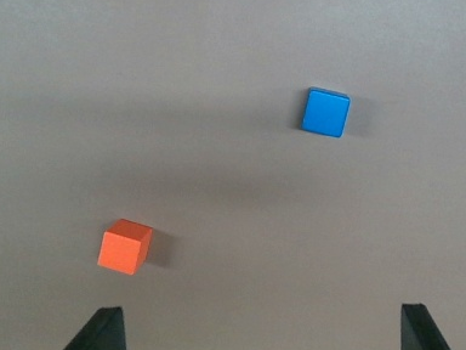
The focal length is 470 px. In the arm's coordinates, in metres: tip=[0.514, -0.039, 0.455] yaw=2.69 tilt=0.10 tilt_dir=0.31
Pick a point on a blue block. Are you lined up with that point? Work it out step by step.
Blue block: at (324, 118)
Where the gripper would land: (305, 128)
Error right in the picture ≈ 0.023 m
Error up in the picture ≈ 0.013 m
Picture right, in the arm's axes = (cos(yaw), sin(yaw)) = (cos(2.69), sin(2.69)) = (-0.900, 0.436)
Picture up, in the arm's axes = (-sin(yaw), cos(yaw)) = (-0.436, -0.900)
Move = error right × picture right + error up × picture up = 0.023 × (-0.900, 0.436) + 0.013 × (-0.436, -0.900) = (-0.026, -0.002) m
New position = tip + move = (0.514, -0.039) + (-0.026, -0.002) = (0.488, -0.041) m
Distance to move = √((-0.026)² + (-0.002)²) = 0.026 m
Lined up (within 0.02 m)? 0.026 ≥ 0.02, so no
